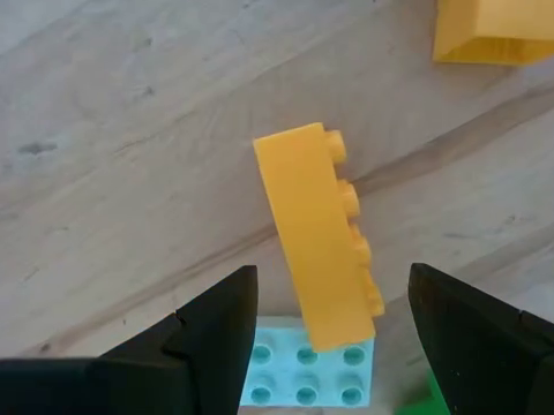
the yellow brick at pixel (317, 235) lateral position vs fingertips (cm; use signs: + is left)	0.4
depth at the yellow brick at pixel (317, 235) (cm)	10.6
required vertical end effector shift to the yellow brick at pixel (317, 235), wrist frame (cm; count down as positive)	-1.2
